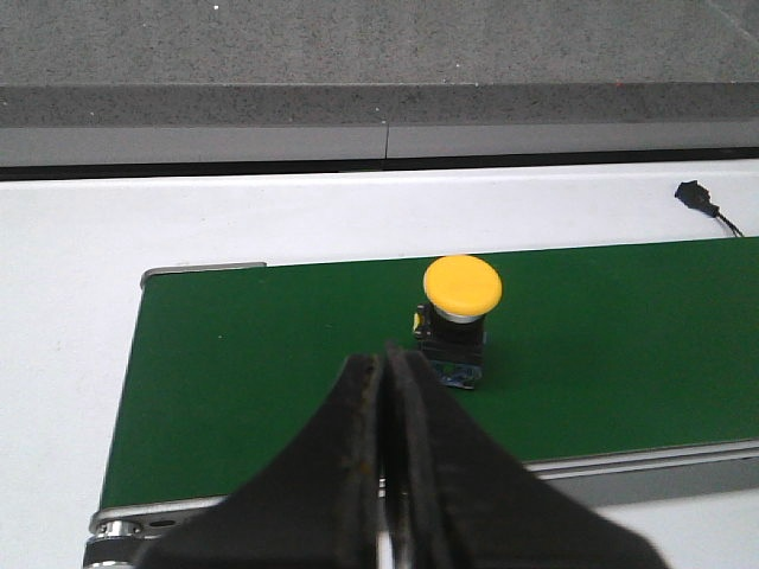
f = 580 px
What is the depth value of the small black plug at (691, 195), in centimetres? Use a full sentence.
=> The estimated depth of the small black plug at (691, 195) from the camera is 54.9 centimetres.
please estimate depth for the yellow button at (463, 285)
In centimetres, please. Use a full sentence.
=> In this image, the depth of the yellow button at (463, 285) is roughly 28.3 centimetres.
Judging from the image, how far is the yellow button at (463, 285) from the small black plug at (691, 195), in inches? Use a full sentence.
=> The yellow button at (463, 285) and the small black plug at (691, 195) are 14.7 inches apart.
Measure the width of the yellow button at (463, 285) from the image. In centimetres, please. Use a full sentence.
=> The estimated width of the yellow button at (463, 285) is 3.8 centimetres.
